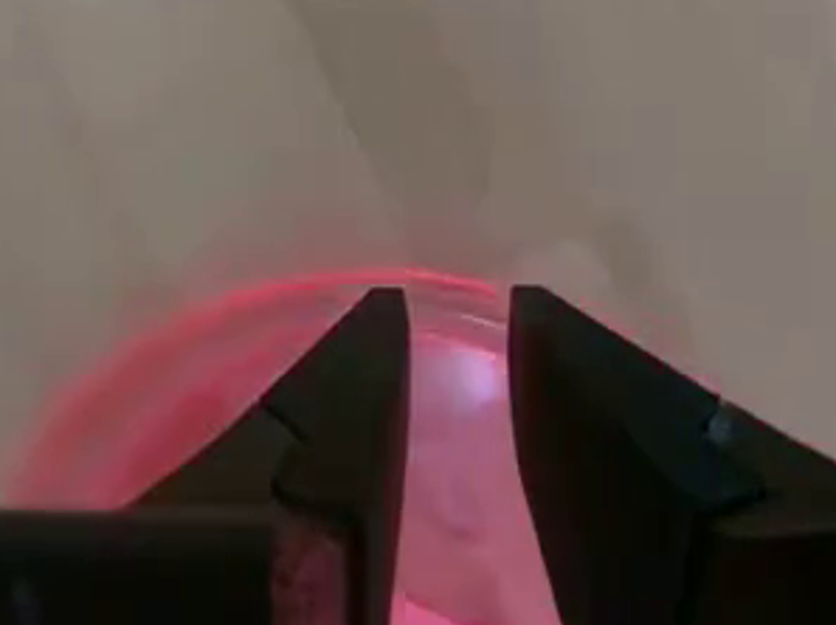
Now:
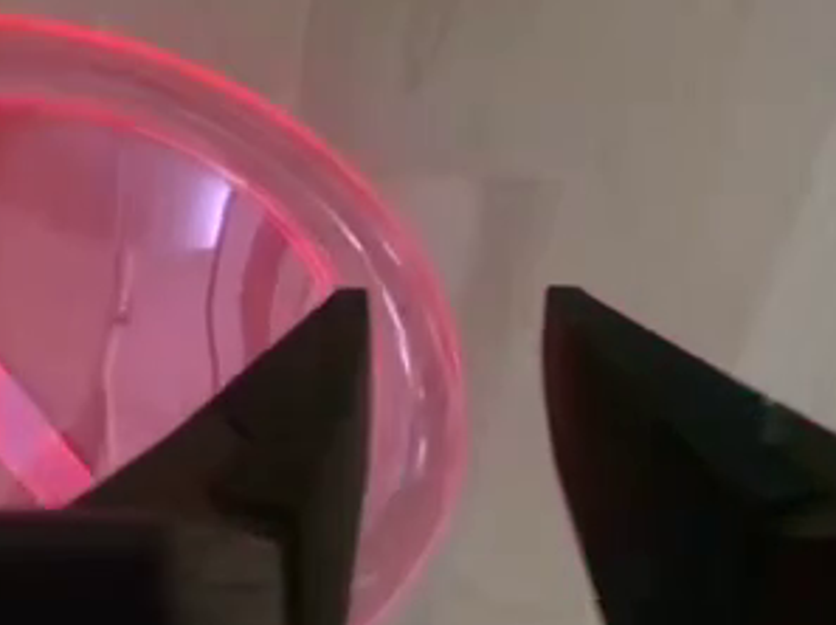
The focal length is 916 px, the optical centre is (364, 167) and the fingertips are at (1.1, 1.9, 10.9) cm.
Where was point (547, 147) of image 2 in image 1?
[613, 192]
